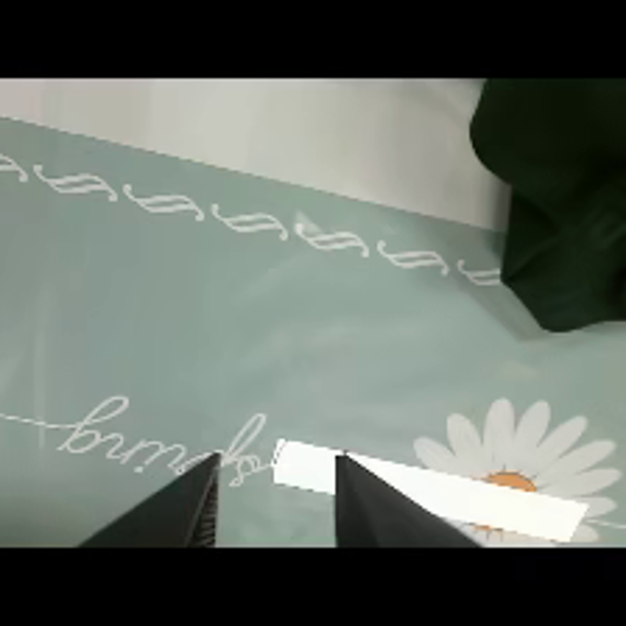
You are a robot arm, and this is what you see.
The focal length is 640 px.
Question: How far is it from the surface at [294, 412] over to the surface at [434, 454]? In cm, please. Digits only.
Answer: 7.5

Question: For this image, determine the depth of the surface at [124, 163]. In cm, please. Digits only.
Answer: 25.9

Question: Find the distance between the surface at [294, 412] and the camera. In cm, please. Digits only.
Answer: 31.2

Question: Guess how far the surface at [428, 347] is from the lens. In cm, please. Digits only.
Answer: 29.9

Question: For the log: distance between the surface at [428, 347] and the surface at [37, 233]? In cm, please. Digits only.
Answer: 18.1

